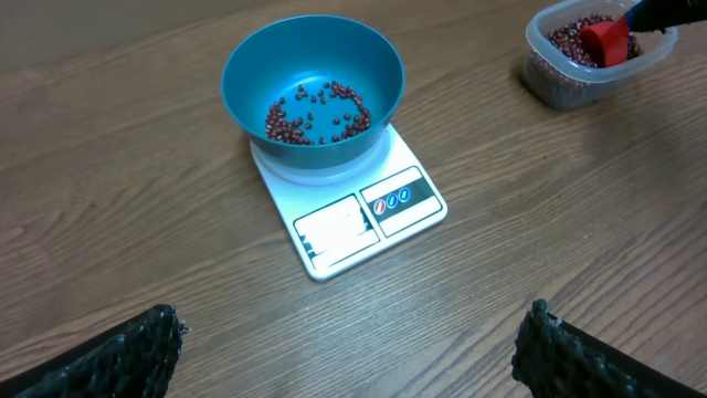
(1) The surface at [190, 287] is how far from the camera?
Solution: About 337 millimetres
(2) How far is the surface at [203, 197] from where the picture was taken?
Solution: About 385 millimetres
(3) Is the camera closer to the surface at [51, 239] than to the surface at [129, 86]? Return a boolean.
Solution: True
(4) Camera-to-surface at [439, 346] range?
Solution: About 314 millimetres
